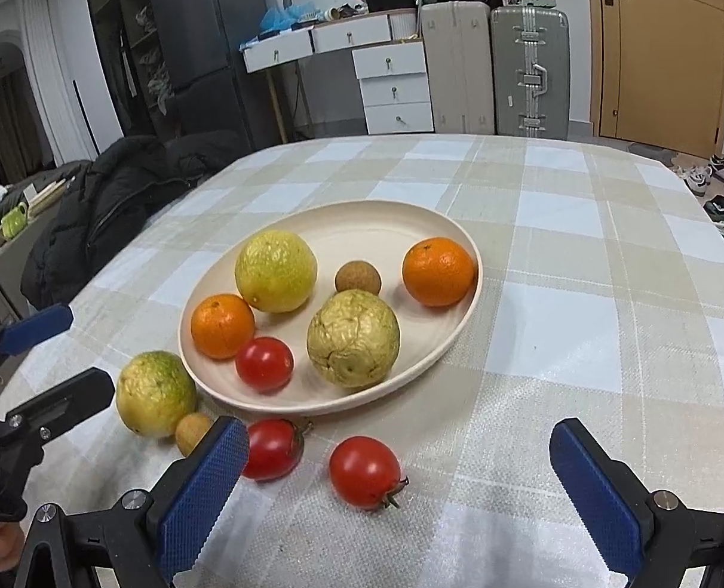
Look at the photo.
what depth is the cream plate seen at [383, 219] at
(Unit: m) 0.303 m
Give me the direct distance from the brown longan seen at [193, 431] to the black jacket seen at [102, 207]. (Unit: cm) 73.6 cm
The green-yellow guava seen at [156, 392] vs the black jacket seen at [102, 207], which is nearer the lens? the green-yellow guava
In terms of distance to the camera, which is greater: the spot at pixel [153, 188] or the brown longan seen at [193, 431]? the spot at pixel [153, 188]
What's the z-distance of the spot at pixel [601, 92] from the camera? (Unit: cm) 170.6 cm
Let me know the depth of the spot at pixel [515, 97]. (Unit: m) 1.483 m
